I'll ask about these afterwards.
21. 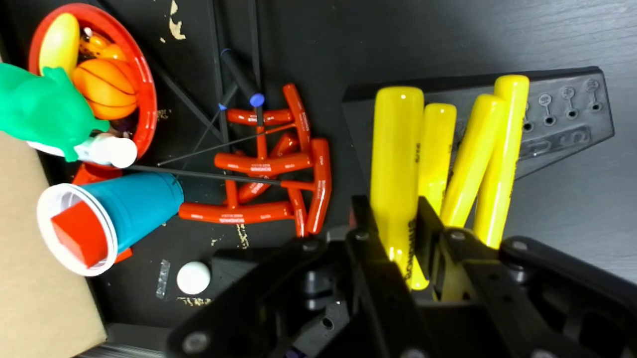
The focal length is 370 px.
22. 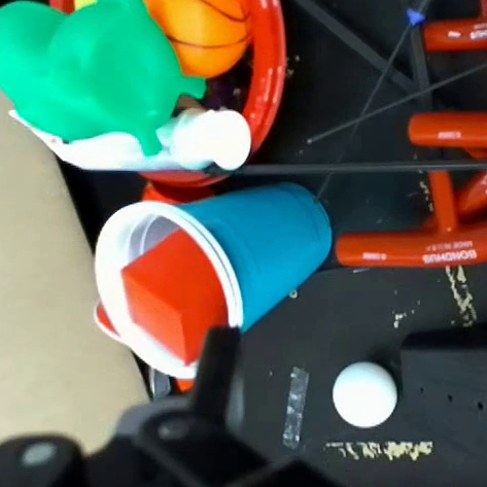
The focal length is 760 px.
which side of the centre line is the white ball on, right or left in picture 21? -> left
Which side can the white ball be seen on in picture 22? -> right
